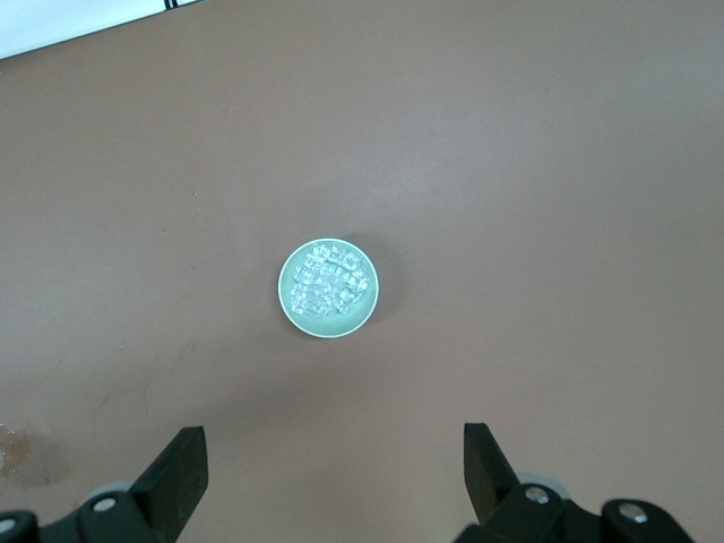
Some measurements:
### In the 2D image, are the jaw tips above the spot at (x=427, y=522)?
yes

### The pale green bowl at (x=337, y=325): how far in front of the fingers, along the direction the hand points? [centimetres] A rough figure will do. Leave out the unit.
44

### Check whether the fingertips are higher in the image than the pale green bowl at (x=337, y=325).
no

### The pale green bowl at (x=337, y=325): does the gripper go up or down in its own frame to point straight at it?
down

